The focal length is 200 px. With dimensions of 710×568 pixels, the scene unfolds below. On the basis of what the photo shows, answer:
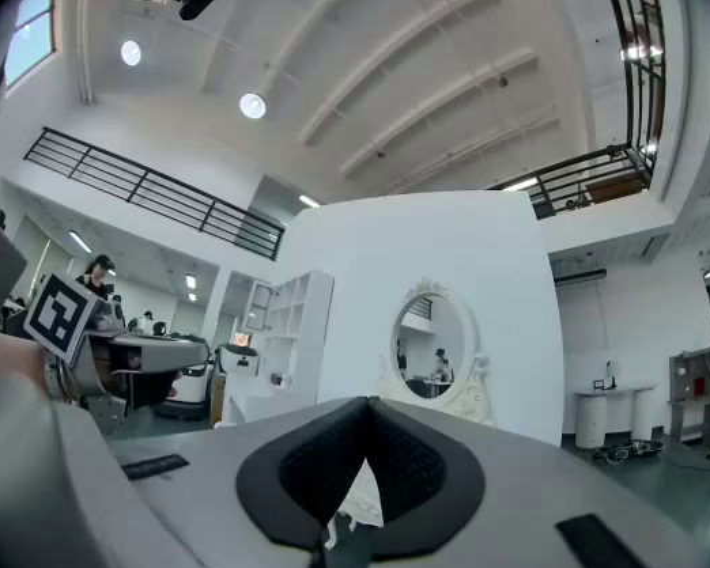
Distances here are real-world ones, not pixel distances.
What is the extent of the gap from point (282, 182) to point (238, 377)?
4361 millimetres

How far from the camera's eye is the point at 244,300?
4.074 m

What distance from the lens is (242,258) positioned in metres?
3.523

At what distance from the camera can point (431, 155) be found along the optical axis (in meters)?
4.486

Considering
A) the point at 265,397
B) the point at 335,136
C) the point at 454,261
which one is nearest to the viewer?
the point at 454,261

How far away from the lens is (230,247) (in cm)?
342.6

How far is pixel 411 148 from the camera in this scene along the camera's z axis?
4.440 meters

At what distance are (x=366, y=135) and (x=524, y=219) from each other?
15.847 feet

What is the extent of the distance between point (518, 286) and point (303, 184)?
17.364 feet

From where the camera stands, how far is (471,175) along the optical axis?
449.7 centimetres

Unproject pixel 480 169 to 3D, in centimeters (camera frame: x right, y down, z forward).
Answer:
(317.9, -299.0, 435.1)

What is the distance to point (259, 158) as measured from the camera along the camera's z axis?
169.02 inches

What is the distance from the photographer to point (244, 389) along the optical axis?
162.1 cm

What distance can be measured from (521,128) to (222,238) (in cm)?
655.0

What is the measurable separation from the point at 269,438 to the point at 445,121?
5.506 metres

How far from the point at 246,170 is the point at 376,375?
16.650 feet

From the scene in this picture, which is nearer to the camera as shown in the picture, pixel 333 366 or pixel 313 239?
pixel 333 366

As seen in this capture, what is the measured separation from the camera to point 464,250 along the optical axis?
107.0cm

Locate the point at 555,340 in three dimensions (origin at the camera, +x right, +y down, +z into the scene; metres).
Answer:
(0.816, 0.226, 0.604)

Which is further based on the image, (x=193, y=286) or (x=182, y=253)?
(x=193, y=286)

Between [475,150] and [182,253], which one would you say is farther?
[475,150]

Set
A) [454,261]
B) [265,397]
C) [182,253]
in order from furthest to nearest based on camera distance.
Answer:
1. [182,253]
2. [265,397]
3. [454,261]

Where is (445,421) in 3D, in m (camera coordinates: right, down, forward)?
(0.041, 0.063, 0.078)
